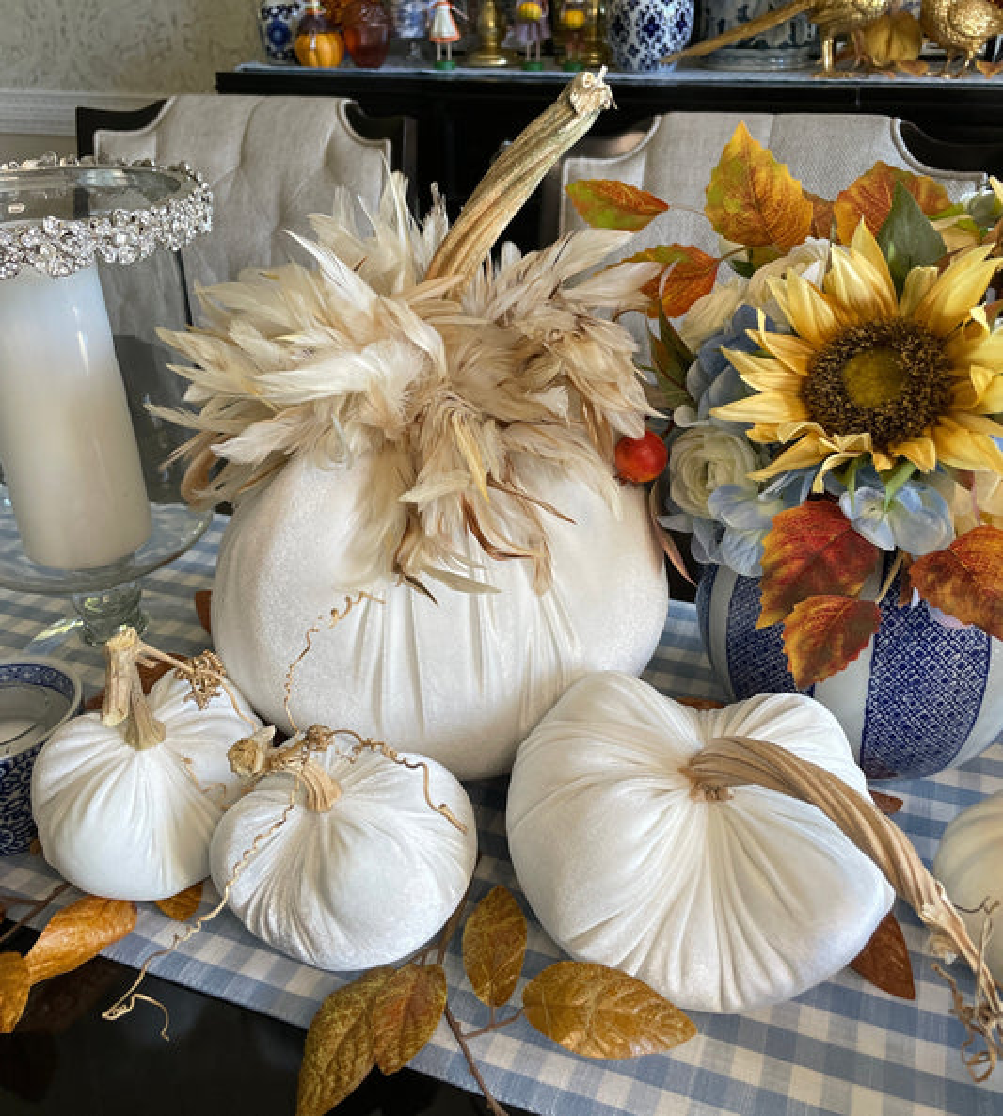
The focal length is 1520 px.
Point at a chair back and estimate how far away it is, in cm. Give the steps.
Pixel: (258, 166)
Edge pixels: (81, 147), (409, 166)
Size in pixels = √((409 − 81)² + (166 − 147)²) = 329 px
Real size ≈ 45.7 cm
Distance from the camera = focal length × real size / size in pixels = 1520 × 45.7 / 329 = 211.1 cm
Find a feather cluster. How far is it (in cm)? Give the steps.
Pixel: (418, 382)
Edge pixels: (177, 371), (640, 386)
Size in pixels = √((640 − 177)² + (386 − 371)²) = 463 px
Real size ≈ 26.8 cm
Distance from the camera = focal length × real size / size in pixels = 1520 × 26.8 / 463 = 88.0 cm
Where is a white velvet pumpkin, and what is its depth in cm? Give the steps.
Pixel: (420, 640)
Edge pixels: (213, 614), (661, 621)
Size in pixels = √((661 − 213)² + (621 − 614)²) = 448 px
Real size ≈ 27.1 cm
Distance from the camera = focal length × real size / size in pixels = 1520 × 27.1 / 448 = 91.9 cm
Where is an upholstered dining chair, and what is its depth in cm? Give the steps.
Pixel: (702, 142)
Edge pixels: (544, 183), (1000, 153)
Size in pixels = √((1000 − 544)² + (183 − 153)²) = 457 px
Real size ≈ 53.7 cm
Distance from the camera = focal length × real size / size in pixels = 1520 × 53.7 / 457 = 178.6 cm
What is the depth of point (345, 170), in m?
2.035
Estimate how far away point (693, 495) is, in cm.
91.7
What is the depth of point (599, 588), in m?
0.927
